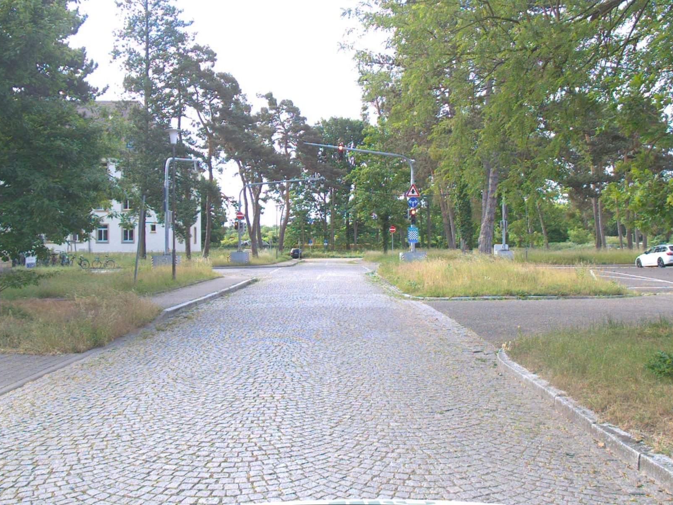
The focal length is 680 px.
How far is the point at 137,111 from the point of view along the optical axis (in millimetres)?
52658

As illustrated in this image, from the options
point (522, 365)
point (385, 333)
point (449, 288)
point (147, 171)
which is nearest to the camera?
point (522, 365)

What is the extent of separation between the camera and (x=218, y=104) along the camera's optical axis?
61.5 metres

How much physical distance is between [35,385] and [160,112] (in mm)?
48406

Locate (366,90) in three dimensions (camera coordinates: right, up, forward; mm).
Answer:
(470, 2451, 10773)

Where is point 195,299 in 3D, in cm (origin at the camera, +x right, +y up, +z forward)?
(-398, -125, 1924)

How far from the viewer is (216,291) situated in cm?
2300

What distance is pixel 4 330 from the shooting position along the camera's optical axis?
11021 millimetres

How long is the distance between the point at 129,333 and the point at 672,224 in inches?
383

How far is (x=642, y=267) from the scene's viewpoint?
3306 cm

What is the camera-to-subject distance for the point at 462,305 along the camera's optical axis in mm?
17219

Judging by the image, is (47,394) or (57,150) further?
(57,150)

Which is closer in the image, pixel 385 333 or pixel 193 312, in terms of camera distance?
pixel 385 333

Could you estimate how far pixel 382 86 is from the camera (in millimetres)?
11089

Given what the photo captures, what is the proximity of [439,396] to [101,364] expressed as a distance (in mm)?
5052

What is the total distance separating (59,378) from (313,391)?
3578 millimetres

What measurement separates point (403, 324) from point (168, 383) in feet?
21.4

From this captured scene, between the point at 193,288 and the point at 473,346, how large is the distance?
14.6m

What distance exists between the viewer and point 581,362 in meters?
7.50

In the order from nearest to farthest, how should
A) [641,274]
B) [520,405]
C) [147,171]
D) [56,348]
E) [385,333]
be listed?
[520,405], [56,348], [385,333], [641,274], [147,171]

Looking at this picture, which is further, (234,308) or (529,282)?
(529,282)

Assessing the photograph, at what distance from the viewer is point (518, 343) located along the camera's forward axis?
9811 mm

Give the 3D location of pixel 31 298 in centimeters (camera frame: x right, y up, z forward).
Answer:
(-792, -113, 1777)
